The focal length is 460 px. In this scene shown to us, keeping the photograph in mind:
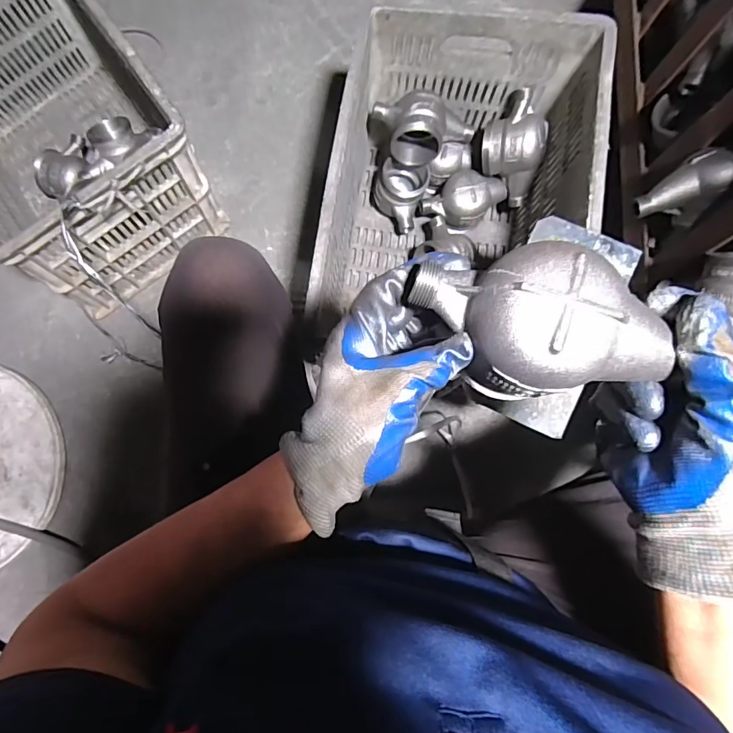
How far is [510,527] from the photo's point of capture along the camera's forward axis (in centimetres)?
43.3

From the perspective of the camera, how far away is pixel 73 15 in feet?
2.532

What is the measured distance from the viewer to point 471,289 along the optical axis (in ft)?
0.875

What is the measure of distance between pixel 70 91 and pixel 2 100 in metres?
0.122

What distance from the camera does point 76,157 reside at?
76.6 cm

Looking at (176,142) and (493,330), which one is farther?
(176,142)

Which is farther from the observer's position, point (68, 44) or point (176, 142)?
point (68, 44)

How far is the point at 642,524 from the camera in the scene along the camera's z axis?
0.276 m

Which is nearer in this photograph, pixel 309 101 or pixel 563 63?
pixel 563 63

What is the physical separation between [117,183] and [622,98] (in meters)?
0.767

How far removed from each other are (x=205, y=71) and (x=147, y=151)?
1.397 ft

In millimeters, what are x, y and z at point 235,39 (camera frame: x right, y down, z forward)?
(-263, -632, 907)

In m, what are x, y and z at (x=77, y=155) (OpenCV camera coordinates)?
(-0.511, -0.367, 0.766)

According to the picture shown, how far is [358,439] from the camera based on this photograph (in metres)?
0.244

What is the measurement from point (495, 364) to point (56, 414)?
78.6cm

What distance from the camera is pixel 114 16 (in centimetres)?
86.8

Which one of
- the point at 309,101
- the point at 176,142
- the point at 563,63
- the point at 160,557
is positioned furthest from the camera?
the point at 309,101

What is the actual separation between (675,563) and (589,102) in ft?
1.875

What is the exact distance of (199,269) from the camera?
379 mm

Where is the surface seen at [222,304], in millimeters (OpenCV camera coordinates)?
(-123, -50, 372)

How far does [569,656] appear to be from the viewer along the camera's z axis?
0.217m

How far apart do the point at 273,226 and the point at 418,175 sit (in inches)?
10.43

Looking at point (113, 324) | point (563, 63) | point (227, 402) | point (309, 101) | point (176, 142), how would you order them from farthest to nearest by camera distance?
point (309, 101), point (113, 324), point (563, 63), point (176, 142), point (227, 402)
